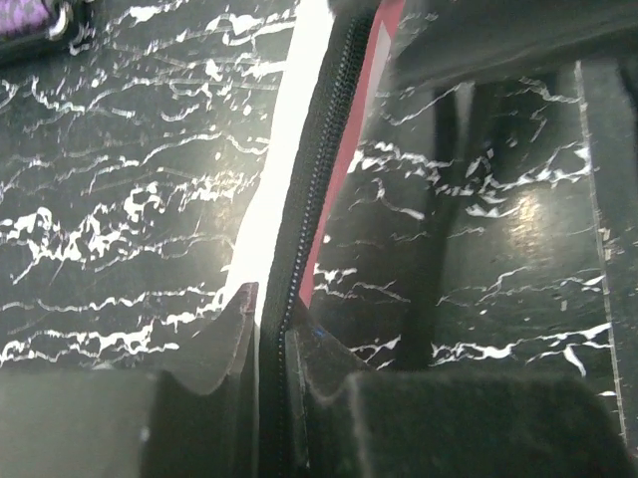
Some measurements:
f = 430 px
<question>how far away is the spot at <257, 358> from the camera in this shot
In inches, please. Number only.</question>
<answer>4.1</answer>
<question>For the log: distance between the spot at <526, 283> and the spot at <215, 69>? In inches, please. Number only.</question>
<answer>12.5</answer>
<question>What depth does the camera see the spot at <523, 316> at? In inches, please. Number only.</question>
<answer>13.2</answer>
<question>Tell me how far into the scene the spot at <215, 69> sits, measured from the camera. In inches, please. Number only.</question>
<answer>15.5</answer>
